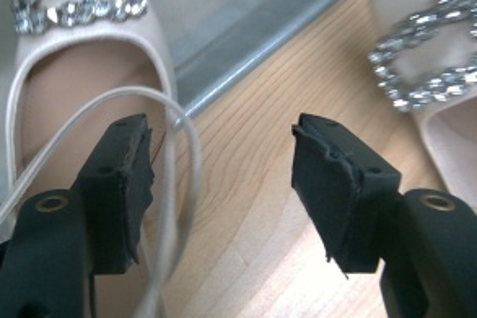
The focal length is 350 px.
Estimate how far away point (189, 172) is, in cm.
18.9
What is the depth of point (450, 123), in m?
0.201
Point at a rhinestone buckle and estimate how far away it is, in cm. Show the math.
Position in the image: (466, 4)
Opposite edges: (427, 10), (465, 93)
Apparent size = √((465 − 427)² + (93 − 10)²) = 91 px
Real size ≈ 4.1 cm
Distance from the camera = focal length × real size / apparent size = 350 × 4.1 / 91 = 15.8 cm
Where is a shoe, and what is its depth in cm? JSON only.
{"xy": [456, 57], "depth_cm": 15.4}
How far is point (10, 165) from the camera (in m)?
0.180
